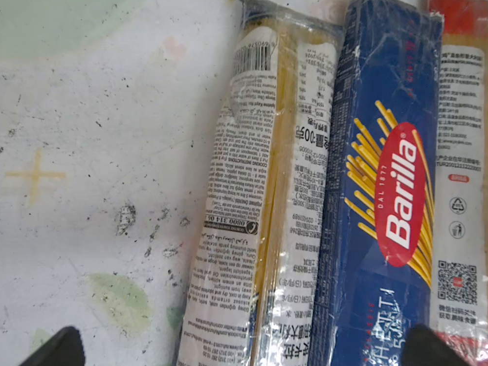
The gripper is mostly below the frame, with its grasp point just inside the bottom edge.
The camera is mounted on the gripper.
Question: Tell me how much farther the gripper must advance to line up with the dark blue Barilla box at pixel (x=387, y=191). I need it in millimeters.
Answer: Approximately 109 millimeters.

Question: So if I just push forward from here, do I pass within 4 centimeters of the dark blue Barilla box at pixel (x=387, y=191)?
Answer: No.

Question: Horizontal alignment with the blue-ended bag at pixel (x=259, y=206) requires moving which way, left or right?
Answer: Right.

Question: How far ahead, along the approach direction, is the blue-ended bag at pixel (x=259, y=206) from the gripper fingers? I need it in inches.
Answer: Approximately 3.9 inches.

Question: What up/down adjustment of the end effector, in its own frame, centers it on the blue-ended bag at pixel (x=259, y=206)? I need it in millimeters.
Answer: Down by 21 millimeters.

